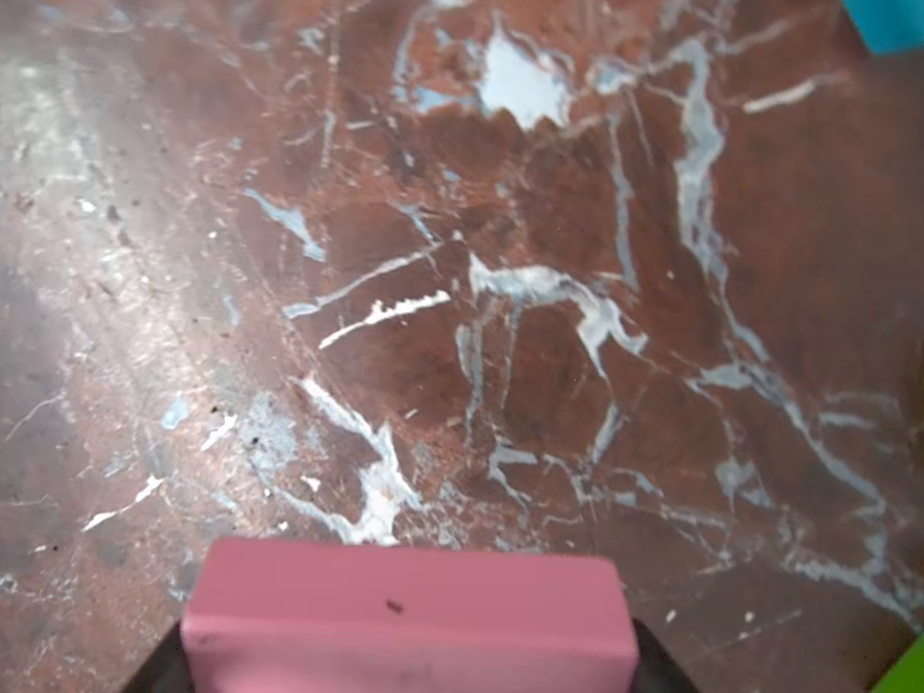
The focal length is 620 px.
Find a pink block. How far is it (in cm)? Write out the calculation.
Location: (370, 656)
Opposite edges: (183, 645), (634, 670)
Span in the image = sqrt((634 - 183)^2 + (670 - 645)^2) = 452 px
Actual span ≈ 6.0 cm
Distance = focal length * actual span / span in the image = 620 * 6.0 / 452 = 8.2 cm
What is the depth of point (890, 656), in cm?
15.2
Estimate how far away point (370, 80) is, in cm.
13.1
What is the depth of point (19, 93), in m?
0.137
